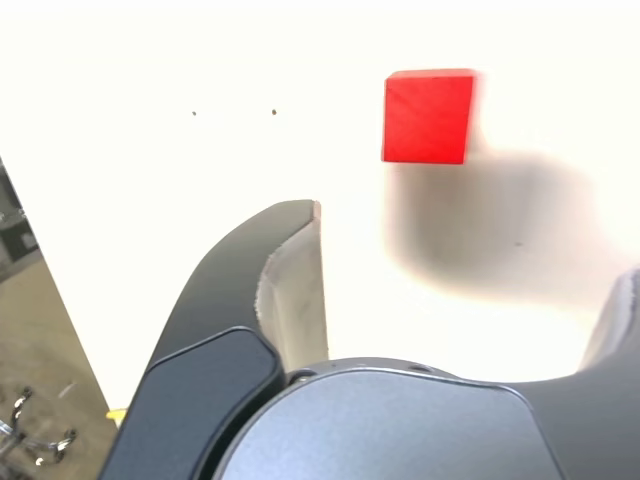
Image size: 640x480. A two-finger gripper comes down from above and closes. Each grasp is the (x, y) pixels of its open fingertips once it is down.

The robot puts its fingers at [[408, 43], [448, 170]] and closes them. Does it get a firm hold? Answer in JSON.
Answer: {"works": true}

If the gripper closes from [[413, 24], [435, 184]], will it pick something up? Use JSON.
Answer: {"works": true}

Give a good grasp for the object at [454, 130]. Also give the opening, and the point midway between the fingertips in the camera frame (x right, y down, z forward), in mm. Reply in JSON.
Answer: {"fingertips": [[369, 111], [489, 109]], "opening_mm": 63, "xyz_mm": [60, -71, 212]}

